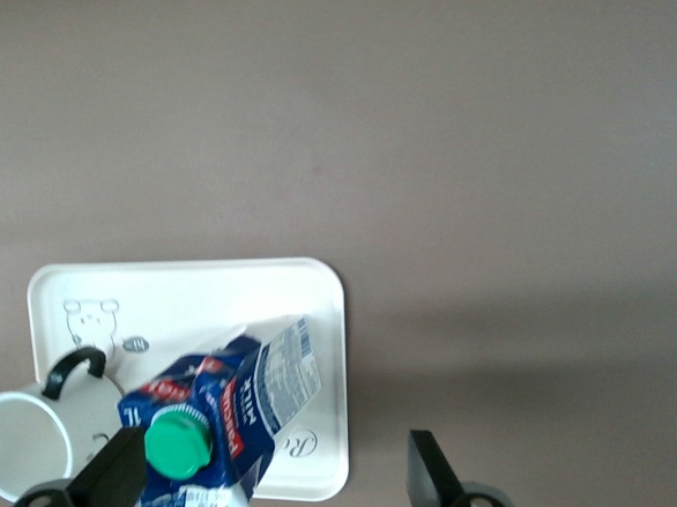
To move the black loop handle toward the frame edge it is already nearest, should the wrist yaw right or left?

Right

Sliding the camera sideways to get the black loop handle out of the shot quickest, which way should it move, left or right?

Right

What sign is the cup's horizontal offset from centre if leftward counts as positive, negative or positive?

Positive

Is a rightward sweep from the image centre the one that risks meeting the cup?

No

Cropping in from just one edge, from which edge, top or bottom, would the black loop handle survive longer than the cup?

Bottom

